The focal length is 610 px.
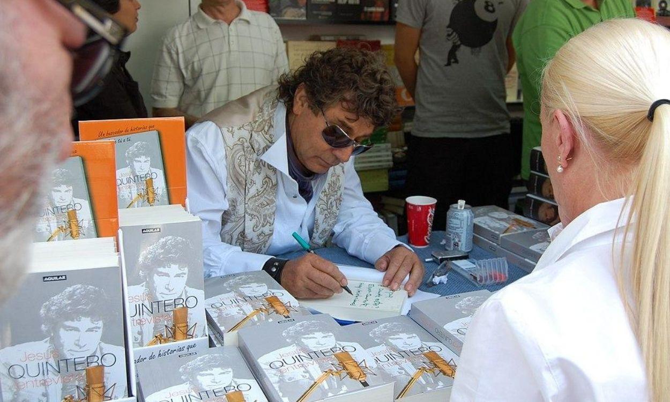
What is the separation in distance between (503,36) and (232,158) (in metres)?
1.91

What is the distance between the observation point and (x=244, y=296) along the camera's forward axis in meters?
1.40

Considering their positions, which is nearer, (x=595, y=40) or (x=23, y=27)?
(x=23, y=27)

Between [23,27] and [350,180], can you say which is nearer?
[23,27]

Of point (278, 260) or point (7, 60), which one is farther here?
point (278, 260)

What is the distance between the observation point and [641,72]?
90 cm

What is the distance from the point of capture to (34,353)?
99cm

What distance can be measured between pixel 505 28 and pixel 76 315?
110 inches

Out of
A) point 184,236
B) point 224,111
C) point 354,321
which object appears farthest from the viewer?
point 224,111

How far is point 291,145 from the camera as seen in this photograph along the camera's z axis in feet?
6.73

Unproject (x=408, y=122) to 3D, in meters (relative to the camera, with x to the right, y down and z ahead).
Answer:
(0.51, -0.54, 4.21)

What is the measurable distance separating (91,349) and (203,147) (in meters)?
0.97

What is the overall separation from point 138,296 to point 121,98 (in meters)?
1.61

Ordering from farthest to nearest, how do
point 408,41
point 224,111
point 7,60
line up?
point 408,41, point 224,111, point 7,60

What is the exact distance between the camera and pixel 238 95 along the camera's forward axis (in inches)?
124

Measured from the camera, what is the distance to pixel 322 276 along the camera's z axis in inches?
63.2

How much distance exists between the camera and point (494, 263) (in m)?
1.79

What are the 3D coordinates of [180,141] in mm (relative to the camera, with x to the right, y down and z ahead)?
(-352, -136, 1382)

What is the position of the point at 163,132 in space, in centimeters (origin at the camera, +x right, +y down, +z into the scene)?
(-38, -15, 137)

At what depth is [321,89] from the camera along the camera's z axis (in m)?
1.93

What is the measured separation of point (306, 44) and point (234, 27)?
805mm

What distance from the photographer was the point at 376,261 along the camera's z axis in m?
1.91

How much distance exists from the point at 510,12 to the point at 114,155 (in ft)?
8.55
